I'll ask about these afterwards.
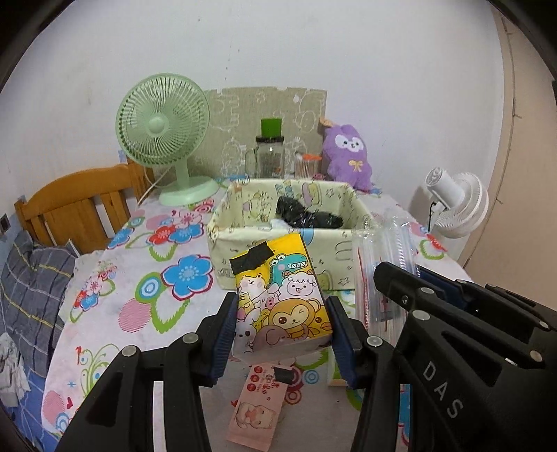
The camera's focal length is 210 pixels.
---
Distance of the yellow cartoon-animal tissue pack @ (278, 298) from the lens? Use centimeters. about 10.6 cm
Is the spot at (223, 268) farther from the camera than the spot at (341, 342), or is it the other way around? the spot at (223, 268)
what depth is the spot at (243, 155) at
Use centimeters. about 62.2 cm
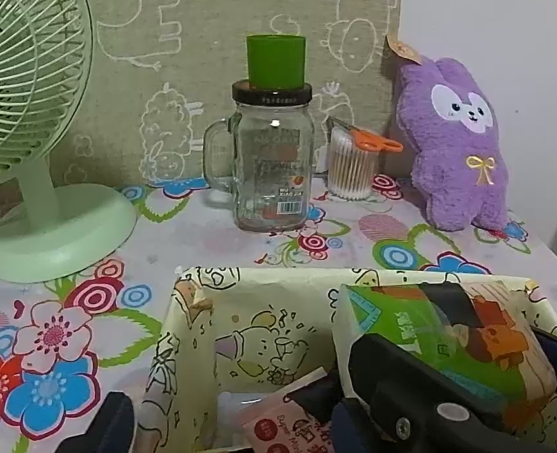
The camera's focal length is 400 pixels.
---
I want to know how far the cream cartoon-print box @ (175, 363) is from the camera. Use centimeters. about 14.1 cm
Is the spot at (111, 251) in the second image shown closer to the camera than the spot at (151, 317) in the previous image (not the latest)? no
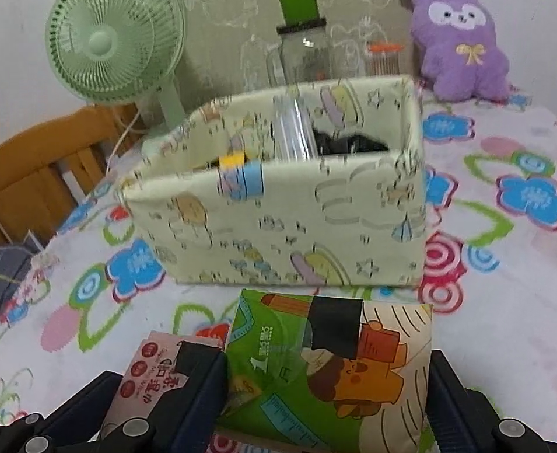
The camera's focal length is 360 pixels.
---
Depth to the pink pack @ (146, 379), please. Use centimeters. about 13.5 cm
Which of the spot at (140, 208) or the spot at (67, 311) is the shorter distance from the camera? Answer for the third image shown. the spot at (140, 208)
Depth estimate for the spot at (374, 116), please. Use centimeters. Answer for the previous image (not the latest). about 50.7 cm
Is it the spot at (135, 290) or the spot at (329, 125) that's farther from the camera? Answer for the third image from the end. the spot at (329, 125)
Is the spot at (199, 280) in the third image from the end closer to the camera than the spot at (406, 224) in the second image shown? yes
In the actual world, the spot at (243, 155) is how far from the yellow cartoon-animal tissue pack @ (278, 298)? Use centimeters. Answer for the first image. about 60.7 cm
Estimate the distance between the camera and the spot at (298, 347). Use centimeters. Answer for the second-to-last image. about 19.9 cm
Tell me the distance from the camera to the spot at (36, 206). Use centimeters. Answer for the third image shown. about 85.7 cm
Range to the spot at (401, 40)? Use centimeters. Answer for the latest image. about 54.8 cm
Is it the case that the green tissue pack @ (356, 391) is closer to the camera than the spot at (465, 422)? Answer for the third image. no
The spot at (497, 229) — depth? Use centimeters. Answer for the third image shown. about 24.0 cm
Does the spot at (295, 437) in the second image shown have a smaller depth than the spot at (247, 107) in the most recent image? yes
